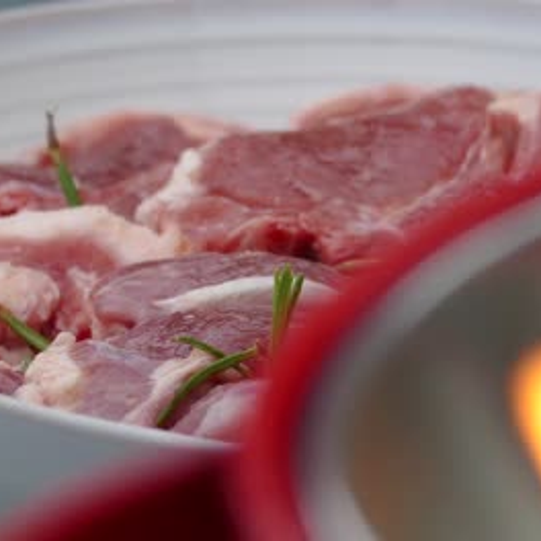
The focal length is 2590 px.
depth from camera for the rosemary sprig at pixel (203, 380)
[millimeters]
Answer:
About 483 mm.
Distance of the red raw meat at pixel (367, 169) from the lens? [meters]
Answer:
I'd estimate 0.592 m.
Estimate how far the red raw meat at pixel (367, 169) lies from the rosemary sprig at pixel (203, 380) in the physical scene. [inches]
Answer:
I get 4.8 in.
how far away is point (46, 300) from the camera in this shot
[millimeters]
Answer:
Around 550 mm.
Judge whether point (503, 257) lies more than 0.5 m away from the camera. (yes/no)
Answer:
No
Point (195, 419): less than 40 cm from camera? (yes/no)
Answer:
No
